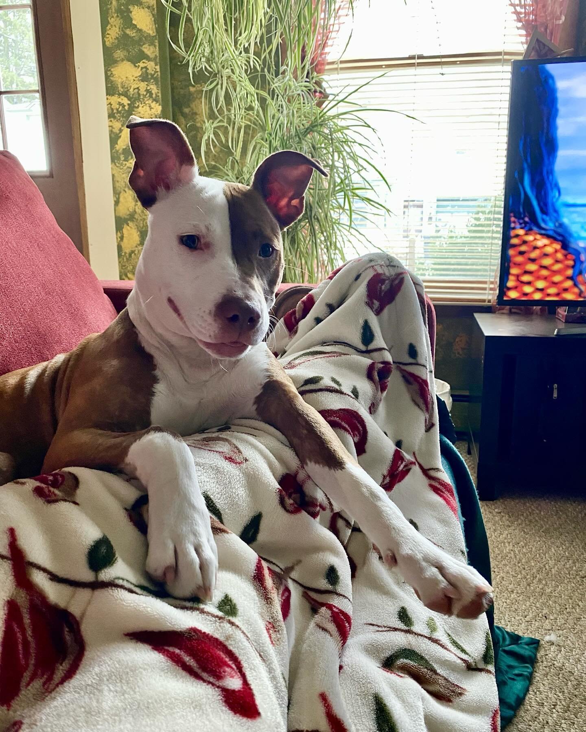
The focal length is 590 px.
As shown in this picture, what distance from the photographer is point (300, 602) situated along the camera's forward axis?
671mm

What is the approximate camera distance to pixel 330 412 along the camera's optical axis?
973 millimetres

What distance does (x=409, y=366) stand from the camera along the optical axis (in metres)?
1.19

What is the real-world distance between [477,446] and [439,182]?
123 centimetres

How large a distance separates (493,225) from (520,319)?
57 centimetres

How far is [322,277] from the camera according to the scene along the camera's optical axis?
242cm

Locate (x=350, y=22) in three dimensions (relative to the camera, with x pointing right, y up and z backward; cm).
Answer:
(25, 151, -257)

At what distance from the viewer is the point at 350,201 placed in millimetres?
2178

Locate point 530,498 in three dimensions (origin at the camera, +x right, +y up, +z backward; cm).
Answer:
(86, -48, -211)

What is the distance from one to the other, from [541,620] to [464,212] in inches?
73.4

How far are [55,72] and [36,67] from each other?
4.6 inches

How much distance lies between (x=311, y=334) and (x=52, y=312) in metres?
0.57

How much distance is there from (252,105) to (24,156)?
1.17m

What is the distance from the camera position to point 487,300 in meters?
2.75

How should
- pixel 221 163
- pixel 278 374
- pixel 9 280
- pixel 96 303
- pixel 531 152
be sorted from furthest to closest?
pixel 221 163 > pixel 531 152 > pixel 96 303 > pixel 9 280 > pixel 278 374

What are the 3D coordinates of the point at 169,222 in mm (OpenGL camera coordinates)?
(-196, 229, -930)

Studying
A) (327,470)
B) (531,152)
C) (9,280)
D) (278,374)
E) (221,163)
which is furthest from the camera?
(221,163)

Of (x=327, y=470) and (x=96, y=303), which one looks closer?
(x=327, y=470)

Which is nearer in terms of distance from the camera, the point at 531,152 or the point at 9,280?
the point at 9,280

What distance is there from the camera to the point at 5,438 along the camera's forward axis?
3.44 feet

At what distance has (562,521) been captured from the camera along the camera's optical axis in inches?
76.0

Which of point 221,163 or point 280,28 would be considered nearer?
point 280,28

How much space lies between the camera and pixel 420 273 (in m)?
2.82
